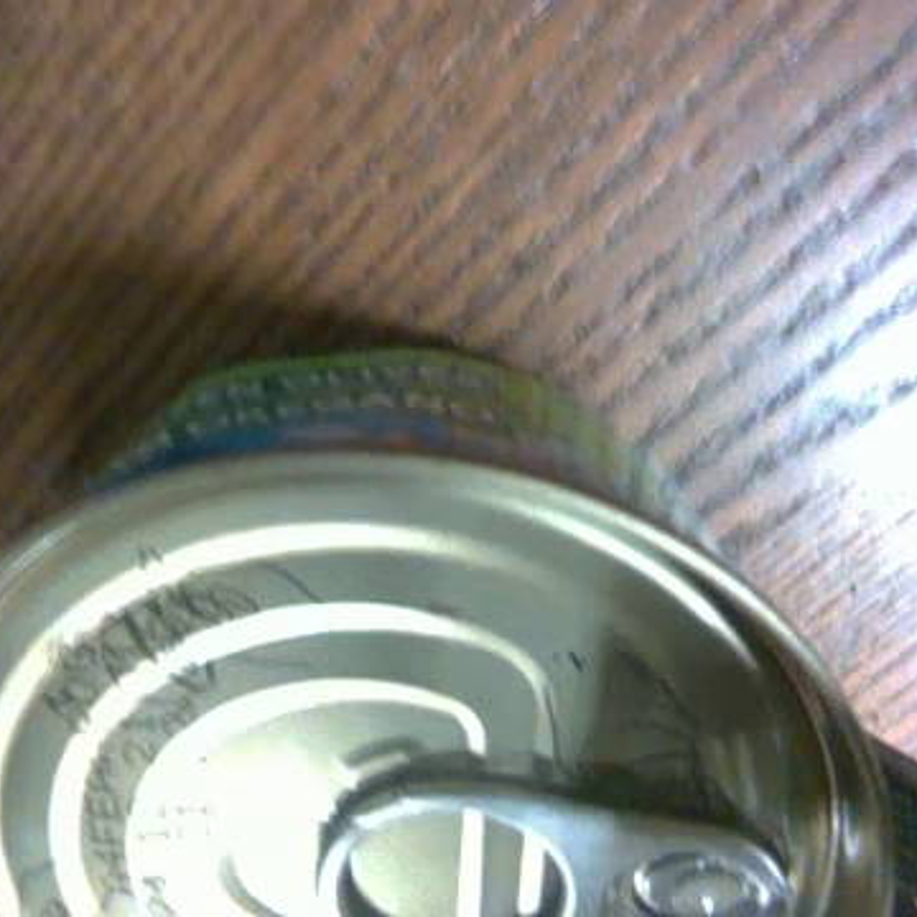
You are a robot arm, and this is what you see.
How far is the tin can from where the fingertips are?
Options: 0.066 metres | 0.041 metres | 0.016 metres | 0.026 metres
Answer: 0.041 metres
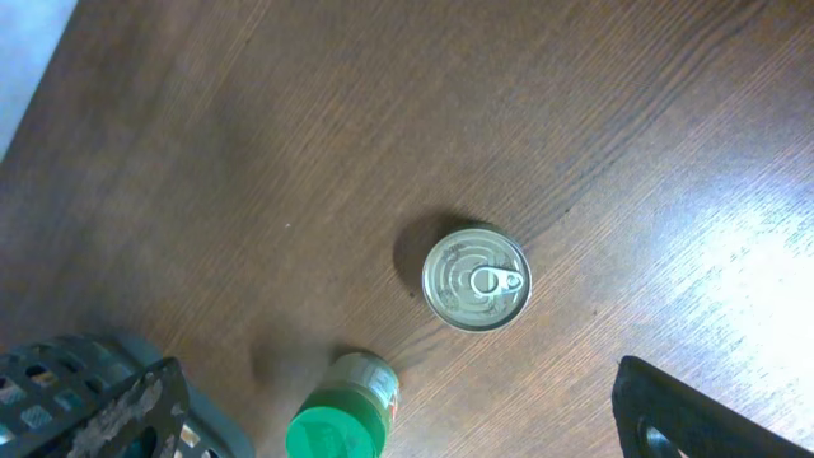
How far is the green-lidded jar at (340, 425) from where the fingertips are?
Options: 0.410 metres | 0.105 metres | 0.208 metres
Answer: 0.208 metres
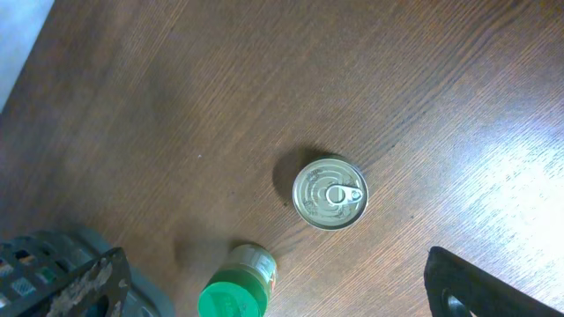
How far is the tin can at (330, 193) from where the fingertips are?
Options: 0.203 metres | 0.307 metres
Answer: 0.203 metres
